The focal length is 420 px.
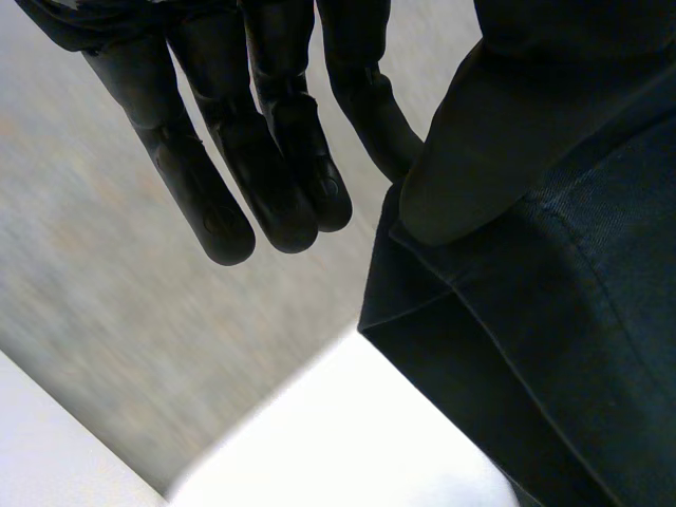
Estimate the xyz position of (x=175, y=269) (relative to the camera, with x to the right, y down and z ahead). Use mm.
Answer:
(-251, 20, 636)

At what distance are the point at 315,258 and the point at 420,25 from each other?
0.465 m

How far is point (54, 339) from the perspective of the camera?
592 millimetres

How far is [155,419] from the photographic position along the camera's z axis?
2.147 ft

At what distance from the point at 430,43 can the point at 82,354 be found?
0.784m

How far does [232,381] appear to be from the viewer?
69.6cm

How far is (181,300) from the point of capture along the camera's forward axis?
645mm

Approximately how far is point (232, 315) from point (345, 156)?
0.337m

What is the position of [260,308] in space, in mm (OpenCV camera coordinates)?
(-133, 88, 702)

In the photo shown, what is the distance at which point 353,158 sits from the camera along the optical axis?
2.441 feet

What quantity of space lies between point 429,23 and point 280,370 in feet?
2.249

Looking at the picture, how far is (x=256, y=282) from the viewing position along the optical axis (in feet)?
2.333

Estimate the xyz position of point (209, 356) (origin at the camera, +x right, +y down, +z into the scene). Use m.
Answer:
(-0.211, 0.163, 0.676)

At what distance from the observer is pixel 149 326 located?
0.636 metres

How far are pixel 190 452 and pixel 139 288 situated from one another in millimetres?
290

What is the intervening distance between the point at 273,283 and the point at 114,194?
0.280 meters

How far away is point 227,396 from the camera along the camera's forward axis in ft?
2.284

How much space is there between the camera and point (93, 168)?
0.579m
